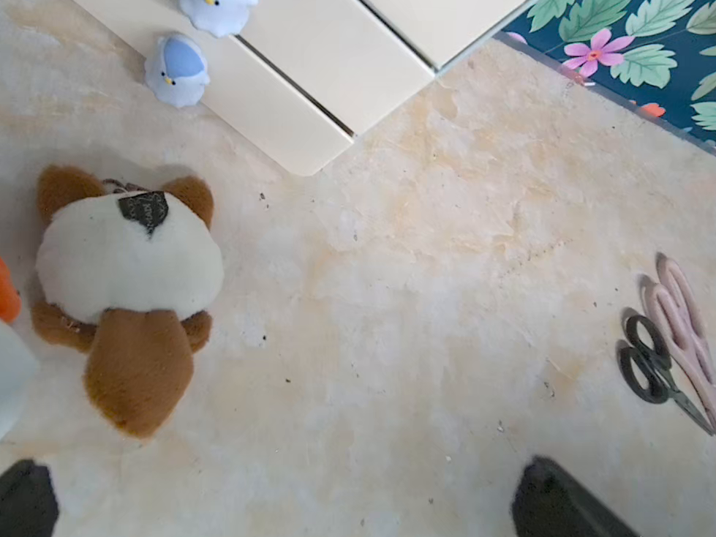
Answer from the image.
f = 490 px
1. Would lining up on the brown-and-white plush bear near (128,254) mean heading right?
nope
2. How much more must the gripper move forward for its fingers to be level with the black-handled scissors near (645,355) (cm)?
22.5 centimetres.
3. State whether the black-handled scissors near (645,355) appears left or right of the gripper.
From what I can see, right.
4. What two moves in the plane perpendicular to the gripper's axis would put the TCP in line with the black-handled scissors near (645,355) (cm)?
It's 27.2 centimetres right and 17.9 centimetres down.
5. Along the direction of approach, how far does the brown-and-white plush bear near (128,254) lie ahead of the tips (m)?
Roughly 0.098 metres ahead of the tips.
